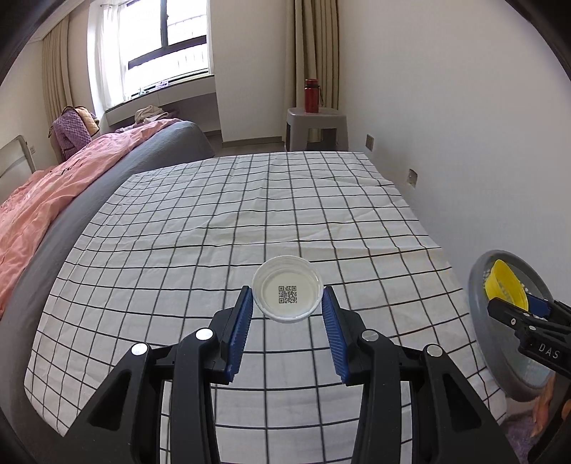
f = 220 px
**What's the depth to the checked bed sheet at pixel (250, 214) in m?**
0.355

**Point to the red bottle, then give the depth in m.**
(311, 95), 0.914 meters

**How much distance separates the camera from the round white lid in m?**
0.127

